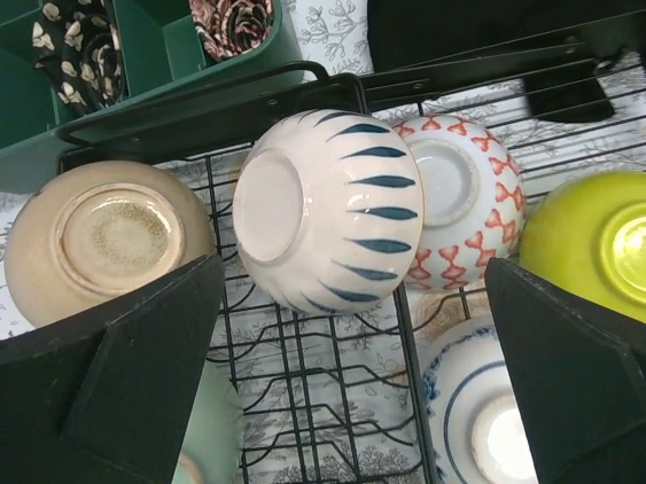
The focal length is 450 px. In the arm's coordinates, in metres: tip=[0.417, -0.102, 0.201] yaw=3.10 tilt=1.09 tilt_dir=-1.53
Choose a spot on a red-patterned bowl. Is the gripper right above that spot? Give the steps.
Red-patterned bowl: pixel (459, 198)
Where the gripper would land: (375, 278)
Offset right in the image ~ 0.041 m
Offset up in the image ~ 0.045 m
Image right, in the arm's axes = (cos(yaw), sin(yaw)) = (cos(3.10), sin(3.10)) = (-0.999, 0.042)
Image up, in the arm's axes = (-sin(yaw), cos(yaw)) = (-0.042, -0.999)
Move = offset right * image right + offset up * image up = 0.041 * (-0.999, 0.042) + 0.045 * (-0.042, -0.999) = (-0.043, -0.043) m
New position = tip + move = (0.417, -0.102) + (-0.043, -0.043) = (0.374, -0.145) m
Distance to move = sqrt((-0.043)**2 + (-0.043)**2) = 0.061 m
Lined up (within 0.02 m)? 0.061 >= 0.02, so no
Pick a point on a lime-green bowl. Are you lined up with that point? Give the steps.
Lime-green bowl: pixel (631, 249)
Where the gripper would land: (375, 278)
Offset right in the image ~ 0.124 m
Offset up in the image ~ 0.015 m
Image right, in the arm's axes = (cos(yaw), sin(yaw)) = (cos(3.10), sin(3.10)) = (-0.999, 0.042)
Image up, in the arm's axes = (-sin(yaw), cos(yaw)) = (-0.042, -0.999)
Move = offset right * image right + offset up * image up = 0.124 * (-0.999, 0.042) + 0.015 * (-0.042, -0.999) = (-0.125, -0.010) m
New position = tip + move = (0.417, -0.102) + (-0.125, -0.010) = (0.292, -0.112) m
Distance to move = sqrt((-0.125)**2 + (-0.010)**2) = 0.125 m
Lined up (within 0.02 m)? 0.125 >= 0.02, so no
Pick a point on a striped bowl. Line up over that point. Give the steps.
Striped bowl: pixel (327, 216)
Where the gripper would land: (375, 278)
Offset right in the image ~ -0.019 m
Offset up in the image ~ 0.026 m
Image right, in the arm's axes = (cos(yaw), sin(yaw)) = (cos(3.10), sin(3.10)) = (-0.999, 0.042)
Image up, in the arm's axes = (-sin(yaw), cos(yaw)) = (-0.042, -0.999)
Move = offset right * image right + offset up * image up = -0.019 * (-0.999, 0.042) + 0.026 * (-0.042, -0.999) = (0.018, -0.027) m
New position = tip + move = (0.417, -0.102) + (0.018, -0.027) = (0.435, -0.129) m
Distance to move = sqrt(0.018**2 + (-0.027)**2) = 0.032 m
Lined up to begin with (within 0.02 m)? 0.032 >= 0.02, so no
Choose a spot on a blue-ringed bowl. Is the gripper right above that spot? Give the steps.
Blue-ringed bowl: pixel (481, 427)
Where the gripper would land: (375, 278)
Offset right in the image ~ 0.047 m
Offset up in the image ~ -0.072 m
Image right, in the arm's axes = (cos(yaw), sin(yaw)) = (cos(3.10), sin(3.10)) = (-0.999, 0.042)
Image up, in the arm's axes = (-sin(yaw), cos(yaw)) = (-0.042, -0.999)
Move = offset right * image right + offset up * image up = 0.047 * (-0.999, 0.042) + (-0.072) * (-0.042, -0.999) = (-0.044, 0.074) m
New position = tip + move = (0.417, -0.102) + (-0.044, 0.074) = (0.373, -0.028) m
Distance to move = sqrt((-0.044)**2 + 0.074**2) = 0.086 m
Lined up (within 0.02 m)? 0.086 >= 0.02, so no
